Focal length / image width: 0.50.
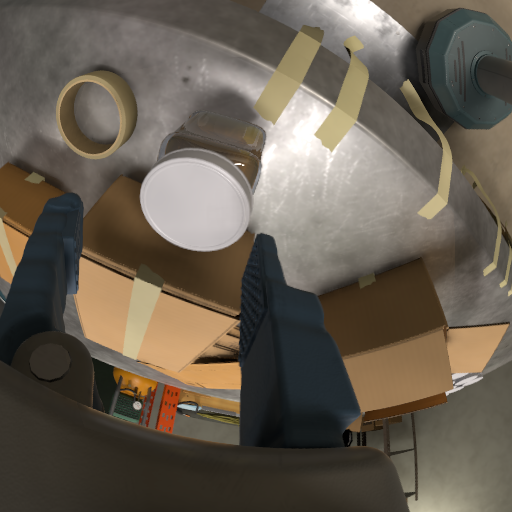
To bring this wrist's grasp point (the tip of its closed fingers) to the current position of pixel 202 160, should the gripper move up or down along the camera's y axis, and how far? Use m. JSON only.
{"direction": "up", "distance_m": 0.053}

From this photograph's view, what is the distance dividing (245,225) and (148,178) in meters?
0.07

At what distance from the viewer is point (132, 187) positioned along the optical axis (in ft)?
0.79

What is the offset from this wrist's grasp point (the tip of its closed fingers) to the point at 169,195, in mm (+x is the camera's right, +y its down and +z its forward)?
(-49, -38, 4)

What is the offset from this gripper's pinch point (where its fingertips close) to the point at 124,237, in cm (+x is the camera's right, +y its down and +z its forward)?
(-11.1, -1.7, 5.8)

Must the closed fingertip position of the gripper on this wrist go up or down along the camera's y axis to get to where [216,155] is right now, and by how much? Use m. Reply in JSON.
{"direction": "up", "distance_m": 0.059}

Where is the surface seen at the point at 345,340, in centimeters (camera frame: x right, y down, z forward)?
(11.4, 10.8, 29.8)

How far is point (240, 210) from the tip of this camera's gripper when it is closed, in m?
0.03

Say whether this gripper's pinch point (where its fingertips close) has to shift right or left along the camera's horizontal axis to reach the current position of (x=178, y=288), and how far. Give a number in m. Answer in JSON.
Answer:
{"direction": "left", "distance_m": 0.060}

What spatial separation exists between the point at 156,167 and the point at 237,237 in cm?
7.0

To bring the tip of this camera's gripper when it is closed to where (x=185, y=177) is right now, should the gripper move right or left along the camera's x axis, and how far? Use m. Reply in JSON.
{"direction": "left", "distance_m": 0.036}

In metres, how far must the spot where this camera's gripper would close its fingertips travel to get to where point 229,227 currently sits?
0.03

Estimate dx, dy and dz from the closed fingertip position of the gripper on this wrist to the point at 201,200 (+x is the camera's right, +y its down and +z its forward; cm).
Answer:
(-2.9, -3.4, 0.6)

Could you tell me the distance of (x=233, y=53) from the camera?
159mm

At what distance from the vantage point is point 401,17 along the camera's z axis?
0.55m

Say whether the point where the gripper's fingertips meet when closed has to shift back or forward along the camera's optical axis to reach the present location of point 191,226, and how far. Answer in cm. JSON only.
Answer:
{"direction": "forward", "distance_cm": 2.2}

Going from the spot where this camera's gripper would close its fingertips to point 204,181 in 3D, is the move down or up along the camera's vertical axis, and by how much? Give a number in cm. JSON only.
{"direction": "up", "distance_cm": 4.3}

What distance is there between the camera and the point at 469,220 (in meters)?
0.26

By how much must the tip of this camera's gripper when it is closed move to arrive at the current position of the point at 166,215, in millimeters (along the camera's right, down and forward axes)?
(-55, -27, 16)

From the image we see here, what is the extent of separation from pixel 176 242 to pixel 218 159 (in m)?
0.07
